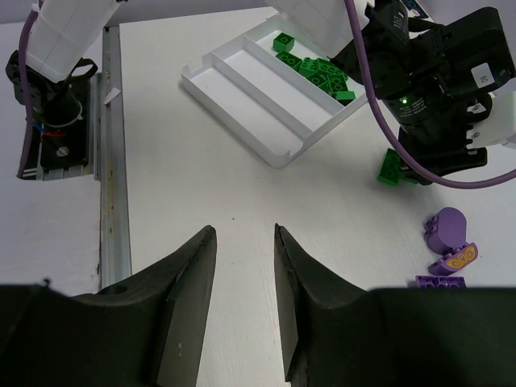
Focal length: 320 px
Prompt: Depth of the white ridged plastic tray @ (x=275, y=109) from the viewer?
[A] 1.179 m [B] 0.259 m [C] 0.552 m
Response: C

Prompt: how far in front of the tool tip is the small white sticker @ (x=482, y=74), along the approach
[A] 0.118 m [B] 0.198 m
Response: B

Prompt: sideways move needed to align with the small white sticker @ (x=482, y=74)?
[A] 0.218 m to the right [B] 0.218 m to the left
Response: A

